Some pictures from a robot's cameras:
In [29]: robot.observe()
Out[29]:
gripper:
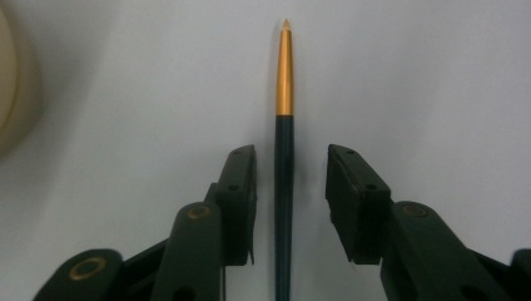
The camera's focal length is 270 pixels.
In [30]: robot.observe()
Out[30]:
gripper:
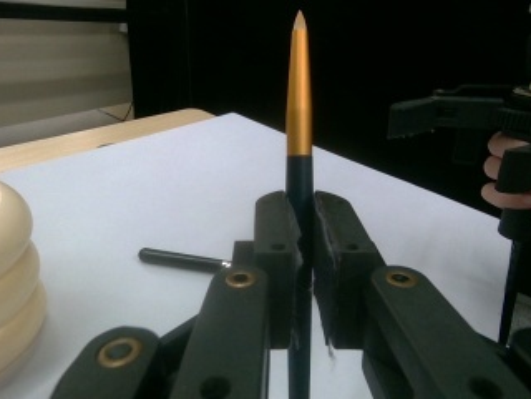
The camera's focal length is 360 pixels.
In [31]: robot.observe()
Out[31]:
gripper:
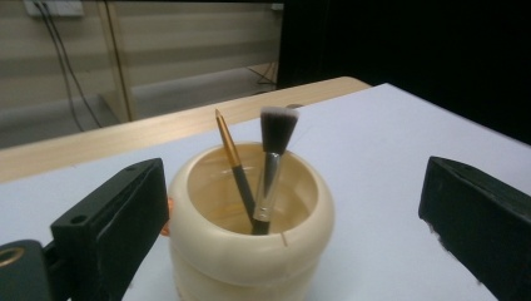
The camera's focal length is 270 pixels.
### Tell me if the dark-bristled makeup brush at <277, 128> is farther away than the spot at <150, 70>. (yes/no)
No

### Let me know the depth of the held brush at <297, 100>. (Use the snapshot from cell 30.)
86 mm

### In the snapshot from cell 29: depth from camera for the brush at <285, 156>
101 mm

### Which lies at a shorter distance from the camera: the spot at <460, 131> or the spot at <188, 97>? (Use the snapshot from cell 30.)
The spot at <460, 131>

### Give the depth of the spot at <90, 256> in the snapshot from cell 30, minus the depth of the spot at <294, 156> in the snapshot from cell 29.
192 mm

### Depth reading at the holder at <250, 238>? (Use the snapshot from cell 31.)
130 mm

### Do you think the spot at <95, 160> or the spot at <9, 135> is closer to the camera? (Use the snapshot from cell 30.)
The spot at <95, 160>

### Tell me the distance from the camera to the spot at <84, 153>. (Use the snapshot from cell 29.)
111 mm

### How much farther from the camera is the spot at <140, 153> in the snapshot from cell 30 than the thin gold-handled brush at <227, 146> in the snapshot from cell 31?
305 mm

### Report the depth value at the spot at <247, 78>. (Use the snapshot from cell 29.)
115 mm

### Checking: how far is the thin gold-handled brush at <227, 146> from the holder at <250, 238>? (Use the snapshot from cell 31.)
72 mm

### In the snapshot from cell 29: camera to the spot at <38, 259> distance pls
110 mm

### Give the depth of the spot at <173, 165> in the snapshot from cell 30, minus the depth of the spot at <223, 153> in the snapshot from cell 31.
289 mm

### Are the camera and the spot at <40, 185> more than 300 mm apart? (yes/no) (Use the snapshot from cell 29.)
No

